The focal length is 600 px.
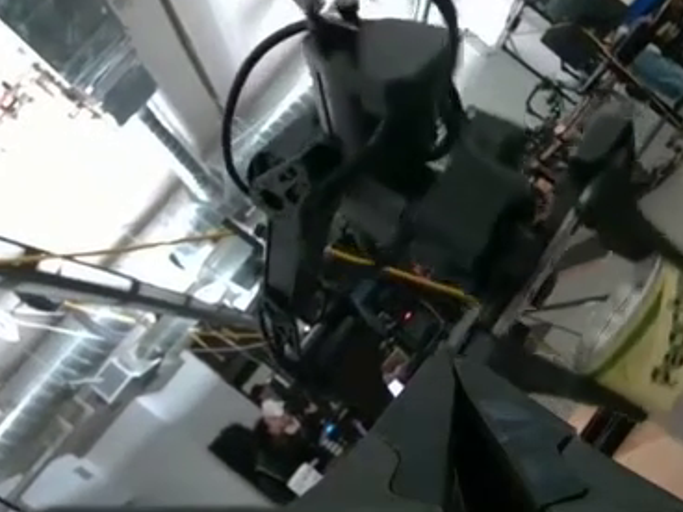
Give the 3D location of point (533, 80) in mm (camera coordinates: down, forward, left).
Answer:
(-1223, 4122, -1345)

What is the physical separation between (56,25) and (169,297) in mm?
1884

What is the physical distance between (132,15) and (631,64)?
299.8 cm

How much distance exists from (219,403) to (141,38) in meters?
2.38

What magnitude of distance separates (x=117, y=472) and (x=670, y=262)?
4.43 m

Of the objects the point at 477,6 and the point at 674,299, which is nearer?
the point at 674,299

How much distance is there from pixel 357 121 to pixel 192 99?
3976 mm

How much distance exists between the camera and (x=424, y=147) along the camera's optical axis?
12.39 inches

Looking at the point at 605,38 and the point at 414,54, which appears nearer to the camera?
the point at 414,54

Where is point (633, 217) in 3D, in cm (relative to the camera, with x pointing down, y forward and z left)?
(-1.9, 28.9, -14.7)

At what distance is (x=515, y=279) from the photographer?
303 mm

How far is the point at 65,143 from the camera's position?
10.729 feet

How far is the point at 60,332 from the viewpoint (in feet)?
14.42

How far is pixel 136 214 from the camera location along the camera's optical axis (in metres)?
4.16

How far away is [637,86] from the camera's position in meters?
3.75

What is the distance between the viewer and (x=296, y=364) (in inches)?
22.42

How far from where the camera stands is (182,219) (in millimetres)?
4520

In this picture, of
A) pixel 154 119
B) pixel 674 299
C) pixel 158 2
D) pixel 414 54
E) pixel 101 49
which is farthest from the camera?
pixel 154 119

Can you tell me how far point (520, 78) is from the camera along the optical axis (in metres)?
4.16

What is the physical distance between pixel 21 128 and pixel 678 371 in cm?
324.8

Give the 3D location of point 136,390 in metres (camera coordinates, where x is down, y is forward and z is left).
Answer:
(0.934, 4.291, 1.404)

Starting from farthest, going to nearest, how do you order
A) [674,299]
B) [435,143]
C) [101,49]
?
[101,49] > [435,143] > [674,299]
